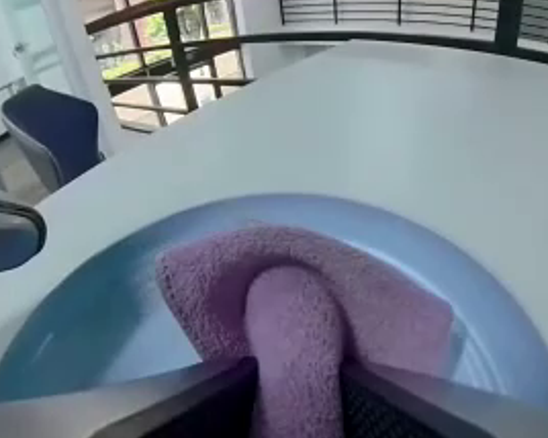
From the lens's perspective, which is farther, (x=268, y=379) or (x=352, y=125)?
(x=352, y=125)

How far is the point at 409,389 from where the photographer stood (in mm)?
73

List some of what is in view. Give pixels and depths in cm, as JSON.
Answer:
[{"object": "plate", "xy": [508, 336], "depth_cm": 10.7}, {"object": "cloth", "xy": [297, 365], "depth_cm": 9.2}]

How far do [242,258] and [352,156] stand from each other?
0.208m

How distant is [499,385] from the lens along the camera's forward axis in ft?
0.326

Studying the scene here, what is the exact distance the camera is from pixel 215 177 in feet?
0.965

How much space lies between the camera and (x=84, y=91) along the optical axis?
1790 millimetres

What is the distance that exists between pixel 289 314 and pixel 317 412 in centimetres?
3.2

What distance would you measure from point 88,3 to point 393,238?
20.651ft

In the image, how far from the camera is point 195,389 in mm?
78

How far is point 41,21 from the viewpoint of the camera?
1.505 meters

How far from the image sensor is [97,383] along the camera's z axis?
0.455 feet

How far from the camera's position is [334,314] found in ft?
0.339

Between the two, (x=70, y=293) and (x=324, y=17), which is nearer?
(x=70, y=293)

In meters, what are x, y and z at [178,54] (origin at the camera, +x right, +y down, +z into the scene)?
(-0.488, -0.817, 1.412)

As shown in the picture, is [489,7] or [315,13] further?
[315,13]

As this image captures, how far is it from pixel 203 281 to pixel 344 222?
0.100 meters

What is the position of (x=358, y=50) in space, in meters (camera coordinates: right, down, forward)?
(0.191, -0.391, 0.639)
